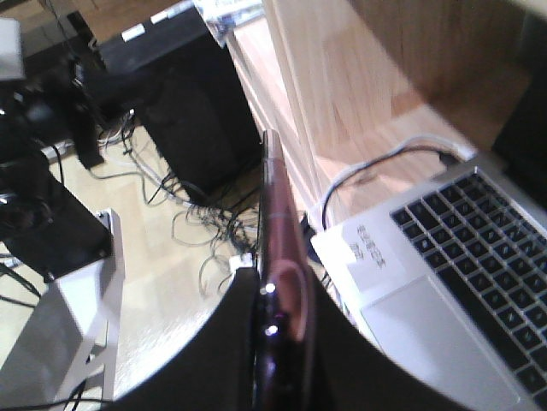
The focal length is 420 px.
point (447, 78) z-depth (millimeters):
545
point (414, 282) camera depth (millimeters):
411
measured depth of point (480, 260) (millimeters):
406
